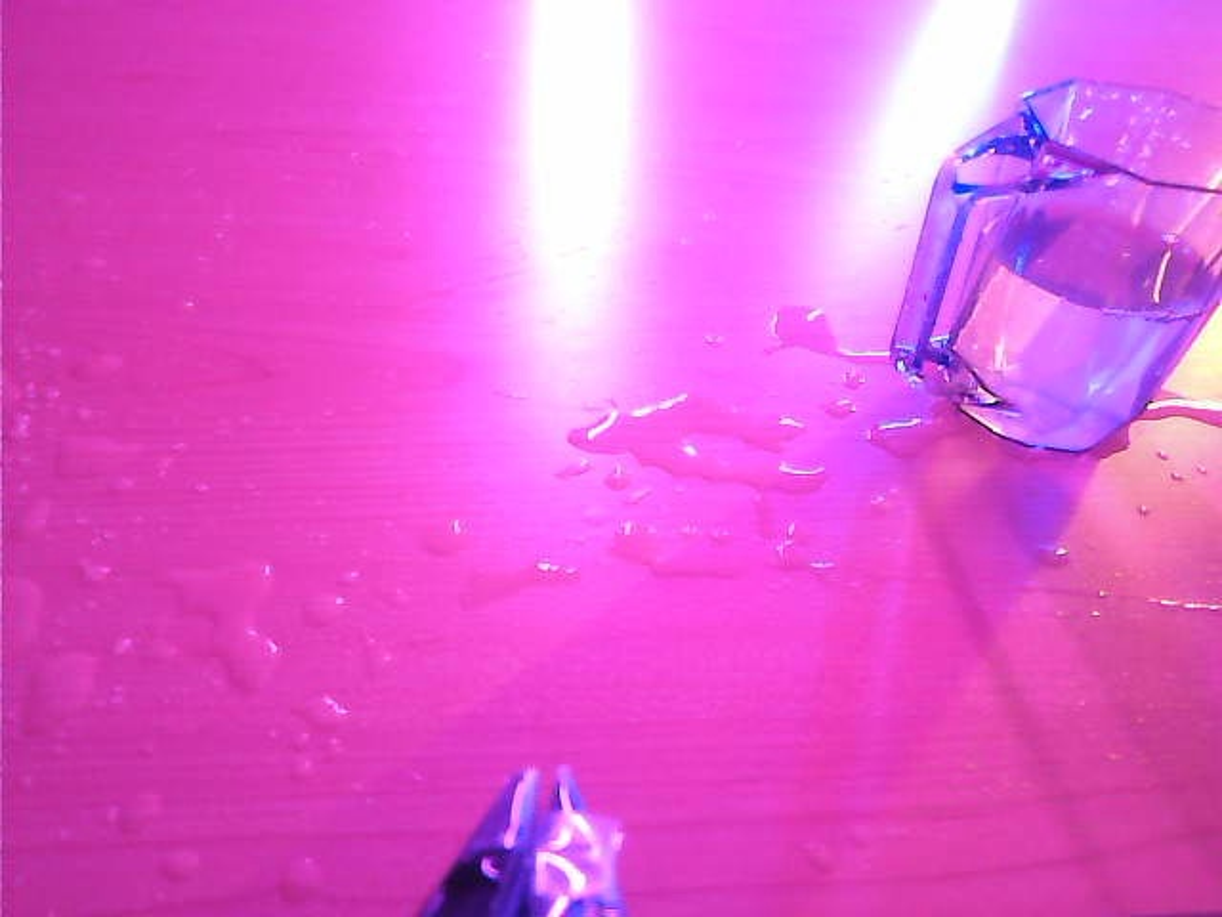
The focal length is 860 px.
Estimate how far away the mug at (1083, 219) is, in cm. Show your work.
True size ≈ 12.1 cm
Edge pixels: (1023, 443), (1120, 85)
Size in pixels = √((1120 − 1023)² + (443 − 85)²) = 371 px
Depth = focal length × true size ÷ size in pixels = 860 × 12.1 ÷ 371 = 28.0 cm
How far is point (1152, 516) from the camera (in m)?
0.291
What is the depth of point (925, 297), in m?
0.277
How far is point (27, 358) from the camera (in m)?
0.308
